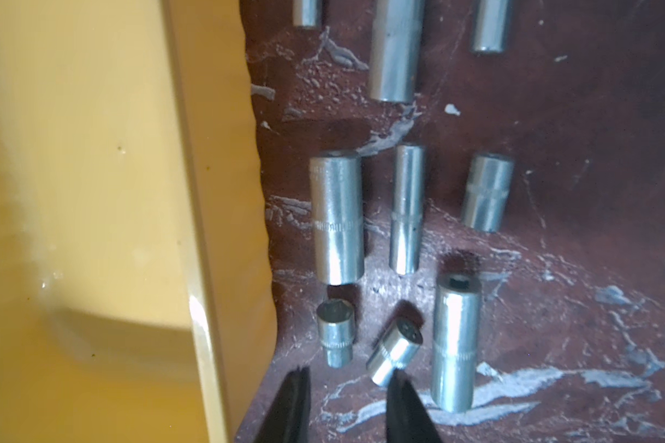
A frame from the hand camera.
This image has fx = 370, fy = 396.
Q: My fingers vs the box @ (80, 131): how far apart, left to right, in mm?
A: Looks like 128 millimetres left.
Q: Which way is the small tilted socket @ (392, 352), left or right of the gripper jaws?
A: The small tilted socket @ (392, 352)? right.
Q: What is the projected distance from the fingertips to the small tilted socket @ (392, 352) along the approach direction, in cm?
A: Roughly 4.3 centimetres.
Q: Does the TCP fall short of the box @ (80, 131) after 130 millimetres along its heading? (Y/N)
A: N
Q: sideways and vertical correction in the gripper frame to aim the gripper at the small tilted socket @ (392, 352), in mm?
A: Move 19 millimetres right and 38 millimetres down.
